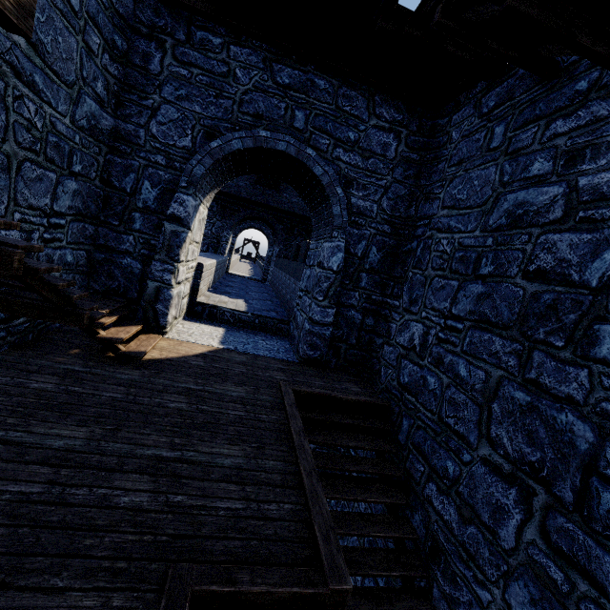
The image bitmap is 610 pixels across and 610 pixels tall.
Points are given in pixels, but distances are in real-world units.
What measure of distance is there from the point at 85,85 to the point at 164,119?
1270 millimetres

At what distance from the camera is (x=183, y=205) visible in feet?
18.5

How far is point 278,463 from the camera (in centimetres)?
324

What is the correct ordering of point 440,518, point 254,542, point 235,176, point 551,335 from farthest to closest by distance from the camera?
point 235,176, point 440,518, point 551,335, point 254,542

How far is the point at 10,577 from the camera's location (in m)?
1.71

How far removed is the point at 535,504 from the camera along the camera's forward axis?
2961 mm

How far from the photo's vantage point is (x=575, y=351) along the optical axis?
2.92 meters

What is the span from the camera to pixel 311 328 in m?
6.50

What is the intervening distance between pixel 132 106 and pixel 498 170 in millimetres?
6137

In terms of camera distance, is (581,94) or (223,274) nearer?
(581,94)

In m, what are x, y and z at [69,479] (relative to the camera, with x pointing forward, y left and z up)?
(2.41, 1.86, -1.38)

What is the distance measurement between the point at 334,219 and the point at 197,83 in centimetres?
350

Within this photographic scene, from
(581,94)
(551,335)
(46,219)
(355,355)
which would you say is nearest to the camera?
(551,335)

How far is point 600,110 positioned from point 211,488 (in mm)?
5392

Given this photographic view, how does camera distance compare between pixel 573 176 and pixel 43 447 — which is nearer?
pixel 43 447

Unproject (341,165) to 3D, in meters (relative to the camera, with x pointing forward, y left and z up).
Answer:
(6.25, -0.75, 2.86)

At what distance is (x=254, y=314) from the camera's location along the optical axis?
848 cm

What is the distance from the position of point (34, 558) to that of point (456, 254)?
559 centimetres

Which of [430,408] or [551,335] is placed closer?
[551,335]

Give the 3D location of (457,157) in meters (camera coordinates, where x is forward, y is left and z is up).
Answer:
(5.45, -2.73, 2.63)

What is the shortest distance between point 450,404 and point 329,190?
4464 millimetres

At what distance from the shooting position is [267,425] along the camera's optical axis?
3.91 metres

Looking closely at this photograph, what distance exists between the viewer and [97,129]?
5039mm
